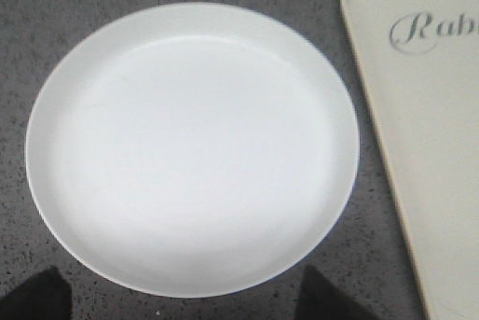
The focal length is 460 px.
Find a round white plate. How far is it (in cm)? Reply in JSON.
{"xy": [192, 150], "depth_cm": 27.0}
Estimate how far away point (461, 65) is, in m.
0.276
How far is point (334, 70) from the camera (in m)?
0.264
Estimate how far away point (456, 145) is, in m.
0.257
